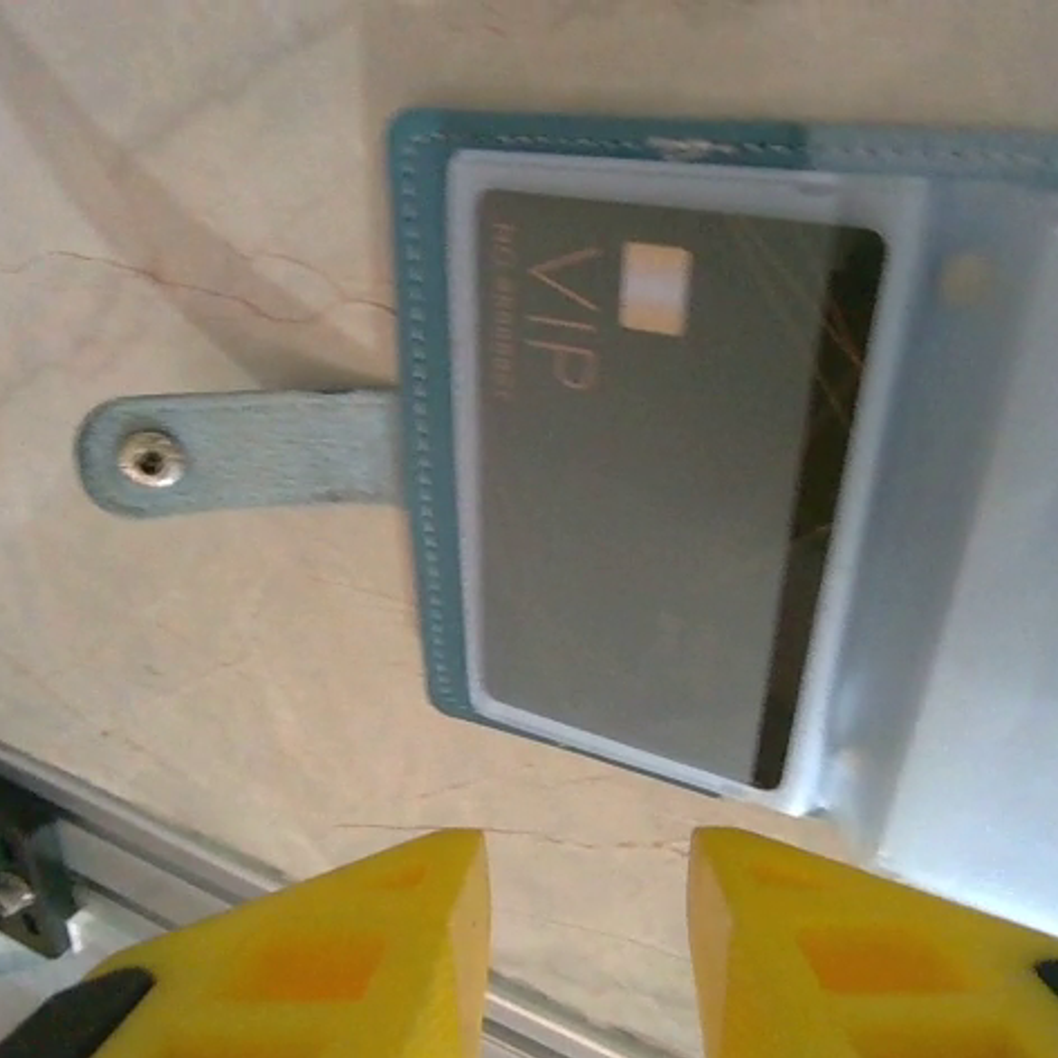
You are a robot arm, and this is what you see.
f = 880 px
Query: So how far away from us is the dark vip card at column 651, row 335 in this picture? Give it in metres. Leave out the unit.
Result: 0.115
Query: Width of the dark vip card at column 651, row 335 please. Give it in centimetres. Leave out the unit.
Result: 4.7
